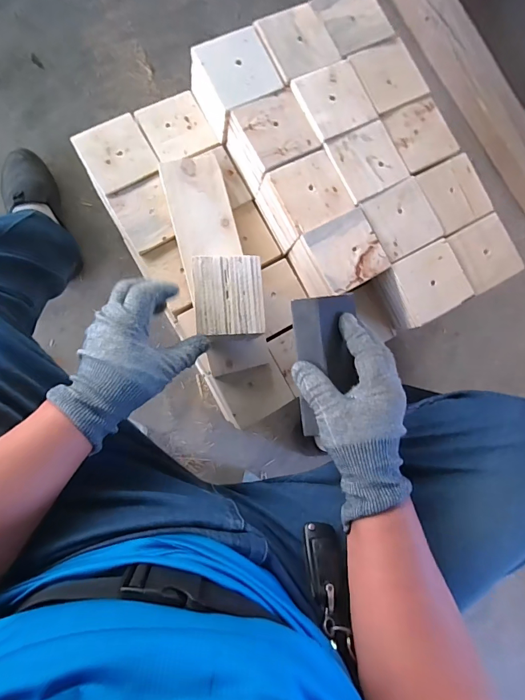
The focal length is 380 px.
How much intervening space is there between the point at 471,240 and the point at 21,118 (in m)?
0.94

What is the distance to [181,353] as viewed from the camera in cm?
38.8

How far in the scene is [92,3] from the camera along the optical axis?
34.37 inches

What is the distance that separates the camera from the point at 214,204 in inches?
20.92

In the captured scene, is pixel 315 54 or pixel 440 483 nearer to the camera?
pixel 440 483

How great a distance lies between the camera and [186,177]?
53.0cm

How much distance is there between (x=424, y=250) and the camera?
0.51 meters

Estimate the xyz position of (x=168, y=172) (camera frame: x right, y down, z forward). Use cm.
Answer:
(-13.1, -24.6, 52.5)

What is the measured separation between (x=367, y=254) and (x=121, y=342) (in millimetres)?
327

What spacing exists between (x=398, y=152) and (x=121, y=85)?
27.74 inches

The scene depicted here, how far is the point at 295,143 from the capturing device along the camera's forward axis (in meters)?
0.50

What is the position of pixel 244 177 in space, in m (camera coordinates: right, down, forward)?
(-0.026, -0.253, 0.556)

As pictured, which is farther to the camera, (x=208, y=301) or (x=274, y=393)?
(x=274, y=393)

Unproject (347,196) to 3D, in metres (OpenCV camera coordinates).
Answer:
(0.113, -0.204, 0.502)

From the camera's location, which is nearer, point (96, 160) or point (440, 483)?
point (440, 483)

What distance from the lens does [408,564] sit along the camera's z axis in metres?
0.32

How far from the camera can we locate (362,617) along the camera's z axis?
0.33 meters

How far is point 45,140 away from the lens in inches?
32.26

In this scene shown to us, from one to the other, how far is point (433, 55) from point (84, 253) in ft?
3.26

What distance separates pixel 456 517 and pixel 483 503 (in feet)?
0.10

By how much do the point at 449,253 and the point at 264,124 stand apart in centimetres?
30.2

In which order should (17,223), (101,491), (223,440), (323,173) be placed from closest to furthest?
(101,491)
(323,173)
(17,223)
(223,440)

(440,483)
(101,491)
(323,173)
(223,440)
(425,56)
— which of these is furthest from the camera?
(425,56)
